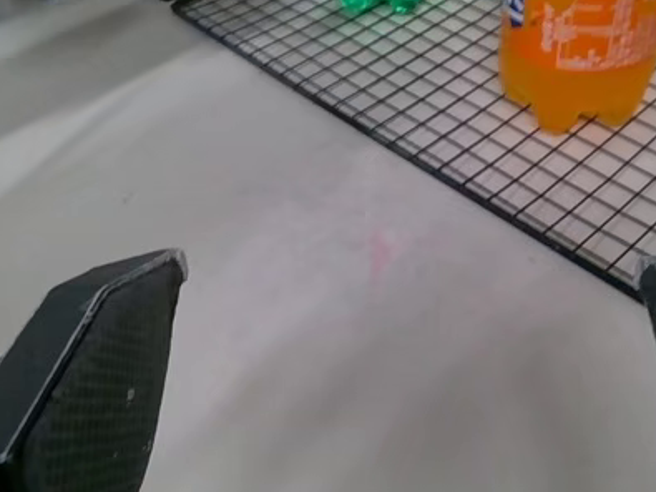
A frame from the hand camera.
Query: From where the camera stands, is the point at <137, 441> or the point at <618, 245> closer?
Result: The point at <137, 441>.
Query: What is the Euclidean distance between the point at <494, 147> and the point at <254, 386>? Roughly is fine. Write numbers in words.
Result: Fourteen centimetres.
Query: Quick one: depth of the point at <254, 386>? Roughly is fine. Write numbers in words.
Result: Twenty centimetres.
Query: The point at <407, 122> is how far from the point at <137, 441>? Roughly is fine. Write numbers in words.
Result: Twenty-two centimetres.
Query: I want to know how far the point at <57, 447> is from the camera. Roughly is fine. Write numbers in words.
Result: Six centimetres.
Query: What's the depth of the point at <494, 147> in this frame? Roughly is fine. Write numbers in words.
Result: Twenty-six centimetres.
Query: What is the depth value of the point at <407, 122>? Roughly is fine. Write numbers in words.
Result: Twenty-eight centimetres.
